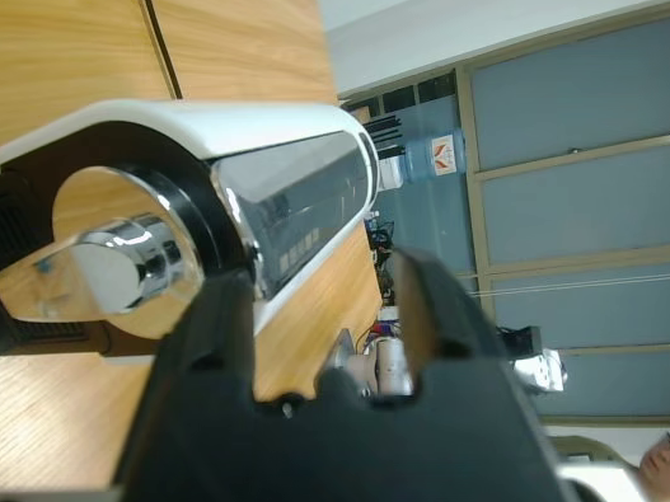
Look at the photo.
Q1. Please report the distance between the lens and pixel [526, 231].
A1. 100.0 inches, roughly.

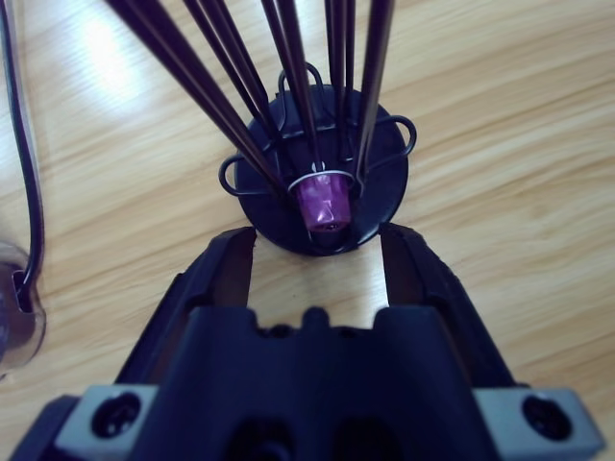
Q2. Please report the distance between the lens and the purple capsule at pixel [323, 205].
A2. 5.6 inches, roughly.

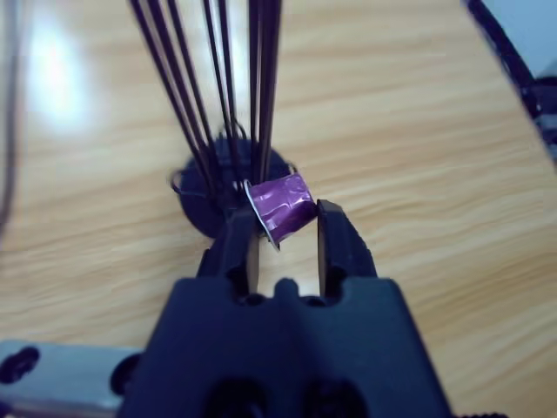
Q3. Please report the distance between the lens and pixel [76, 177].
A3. 9.5 inches, roughly.

